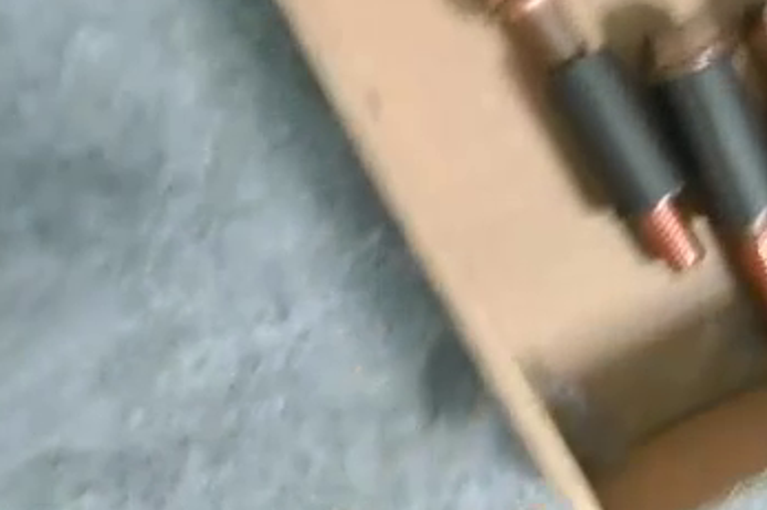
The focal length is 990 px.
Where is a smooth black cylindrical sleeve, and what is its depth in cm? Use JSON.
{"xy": [593, 96], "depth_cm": 20.0}
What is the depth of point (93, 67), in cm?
21.2
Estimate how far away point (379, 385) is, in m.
0.222
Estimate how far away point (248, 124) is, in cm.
21.5
